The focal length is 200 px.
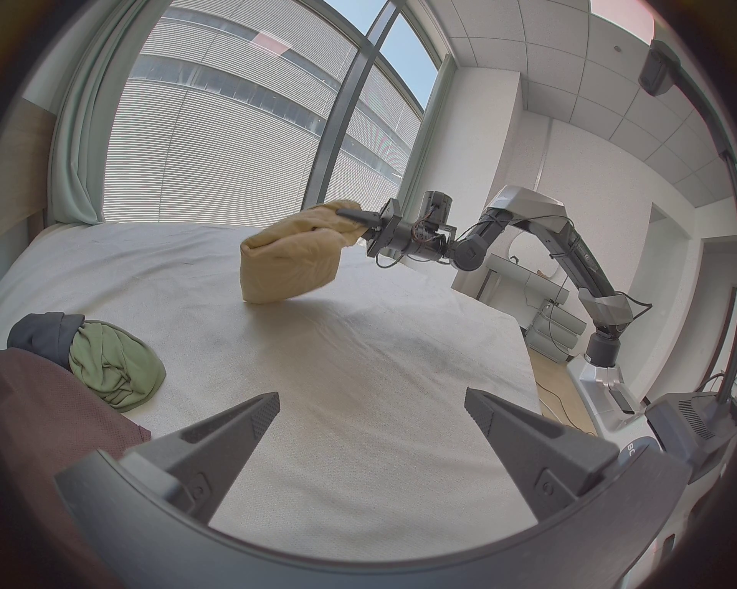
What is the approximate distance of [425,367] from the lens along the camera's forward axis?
36.5 cm

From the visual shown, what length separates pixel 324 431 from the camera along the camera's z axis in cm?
19.5

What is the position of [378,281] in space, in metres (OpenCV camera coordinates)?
(0.040, -0.052, 0.769)

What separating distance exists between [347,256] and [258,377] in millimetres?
825

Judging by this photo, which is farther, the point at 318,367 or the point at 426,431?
the point at 318,367

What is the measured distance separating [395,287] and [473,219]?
5.099 feet

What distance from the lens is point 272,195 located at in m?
1.189

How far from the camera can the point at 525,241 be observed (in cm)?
206.4

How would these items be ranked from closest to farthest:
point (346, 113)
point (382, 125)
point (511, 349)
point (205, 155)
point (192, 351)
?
point (192, 351)
point (511, 349)
point (205, 155)
point (346, 113)
point (382, 125)

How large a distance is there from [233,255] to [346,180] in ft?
4.193

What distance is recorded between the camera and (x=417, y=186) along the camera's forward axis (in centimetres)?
194.6

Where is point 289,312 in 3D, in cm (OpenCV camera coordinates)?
(-15.8, 3.5, 38.5)

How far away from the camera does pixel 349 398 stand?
0.249 meters

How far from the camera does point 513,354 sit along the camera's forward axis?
0.540 meters

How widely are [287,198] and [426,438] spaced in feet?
5.050

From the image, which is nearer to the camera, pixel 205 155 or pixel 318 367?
pixel 318 367

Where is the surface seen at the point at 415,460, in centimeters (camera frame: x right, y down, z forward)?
(5.6, 19.4, 18.7)

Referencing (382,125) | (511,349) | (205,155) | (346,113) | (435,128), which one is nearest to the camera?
(511,349)

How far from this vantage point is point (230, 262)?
49.4cm

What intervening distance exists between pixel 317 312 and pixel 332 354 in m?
0.130

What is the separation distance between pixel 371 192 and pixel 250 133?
46.02 inches

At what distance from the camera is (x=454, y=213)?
1.837 metres

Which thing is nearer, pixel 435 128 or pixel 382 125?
pixel 382 125
